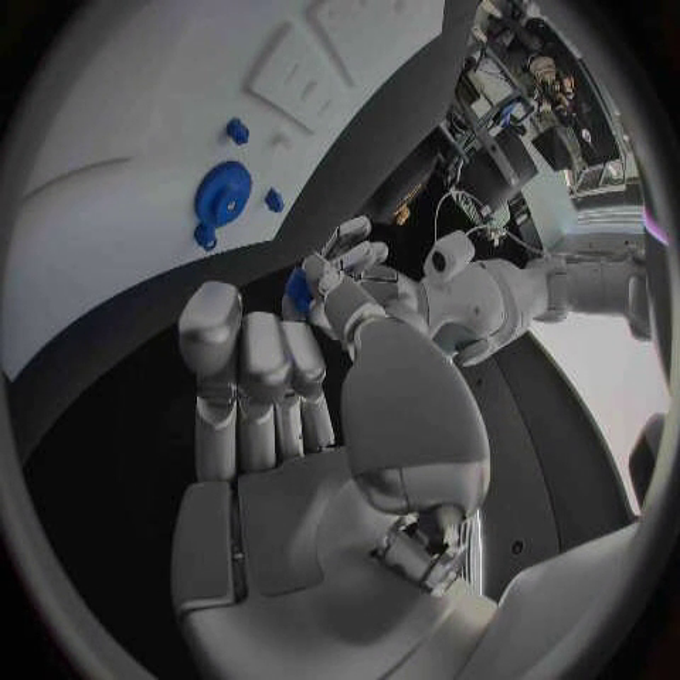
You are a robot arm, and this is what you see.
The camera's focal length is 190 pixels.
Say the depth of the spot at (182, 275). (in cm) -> 18.7 centimetres
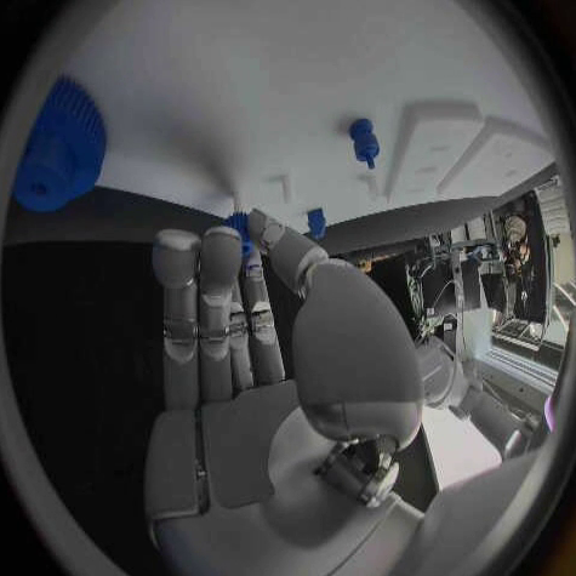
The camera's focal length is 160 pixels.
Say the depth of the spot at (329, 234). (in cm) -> 32.0 centimetres
